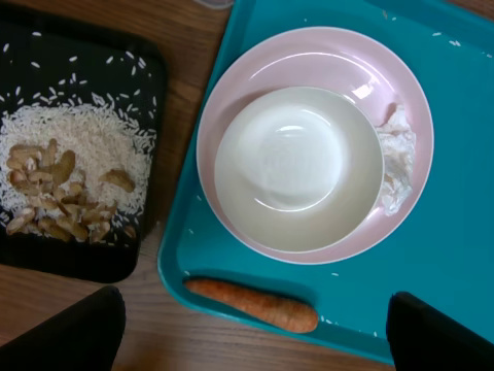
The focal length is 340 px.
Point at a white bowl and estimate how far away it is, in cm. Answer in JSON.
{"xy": [301, 159], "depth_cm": 27.8}
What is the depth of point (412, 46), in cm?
26.4
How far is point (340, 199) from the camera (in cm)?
27.7
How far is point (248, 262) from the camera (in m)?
0.305
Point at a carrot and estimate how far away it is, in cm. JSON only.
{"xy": [287, 313], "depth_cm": 29.3}
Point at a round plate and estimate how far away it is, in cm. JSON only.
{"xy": [328, 58], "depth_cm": 25.6}
